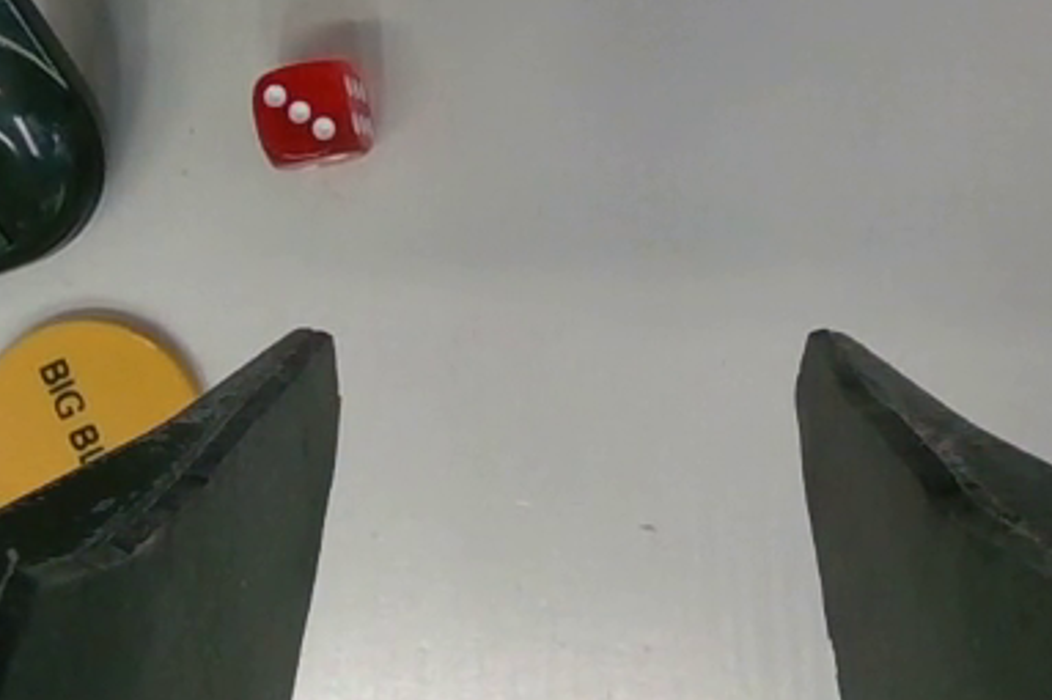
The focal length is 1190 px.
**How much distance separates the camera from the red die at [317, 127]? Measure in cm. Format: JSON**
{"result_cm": 21}

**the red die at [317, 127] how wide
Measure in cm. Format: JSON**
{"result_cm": 2}

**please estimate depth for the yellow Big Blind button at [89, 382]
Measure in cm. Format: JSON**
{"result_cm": 23}

